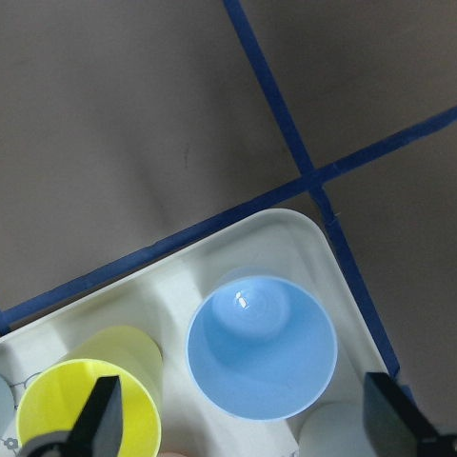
Operator: Is the yellow cup at (122, 351) located at the right of the gripper, in this picture?
Robot: no
Operator: Along the approach axis only, how far from the fingertips to the yellow cup at (122, 351)? (Unit: cm)
Robot: Roughly 8.6cm ahead of the tips.
